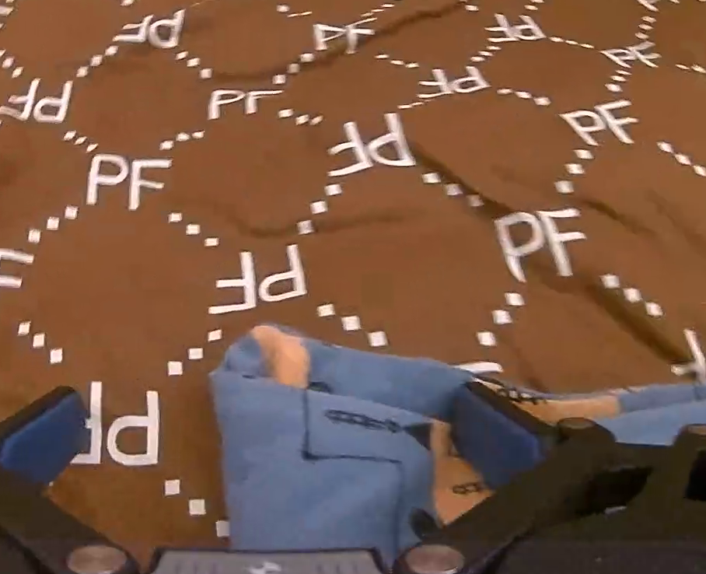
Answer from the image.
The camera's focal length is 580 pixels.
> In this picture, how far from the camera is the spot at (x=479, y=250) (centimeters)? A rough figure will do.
roughly 19 cm
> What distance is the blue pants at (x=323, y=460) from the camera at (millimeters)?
roughly 124 mm
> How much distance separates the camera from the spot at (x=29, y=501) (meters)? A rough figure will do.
roughly 0.07 m
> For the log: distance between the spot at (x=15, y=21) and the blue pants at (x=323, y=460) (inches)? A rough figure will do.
roughly 10 in
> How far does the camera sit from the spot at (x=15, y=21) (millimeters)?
roughly 238 mm
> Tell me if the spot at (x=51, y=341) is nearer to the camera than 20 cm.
yes
